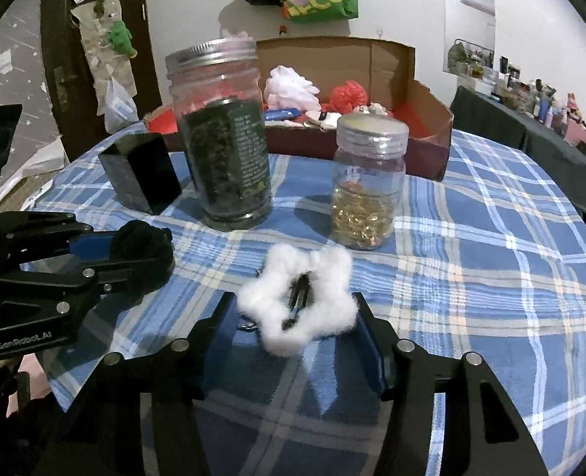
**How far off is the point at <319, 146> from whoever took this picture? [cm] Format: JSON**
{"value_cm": 21.7}

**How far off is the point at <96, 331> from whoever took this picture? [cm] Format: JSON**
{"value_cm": 11.1}

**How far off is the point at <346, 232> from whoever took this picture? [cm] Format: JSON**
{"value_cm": 15.3}

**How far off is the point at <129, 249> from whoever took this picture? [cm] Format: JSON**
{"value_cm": 12.2}

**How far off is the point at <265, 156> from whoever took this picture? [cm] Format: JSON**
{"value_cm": 15.7}

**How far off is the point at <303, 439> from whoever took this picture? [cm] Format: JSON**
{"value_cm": 7.6}

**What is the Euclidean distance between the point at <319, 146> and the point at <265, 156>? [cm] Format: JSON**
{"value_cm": 8.1}

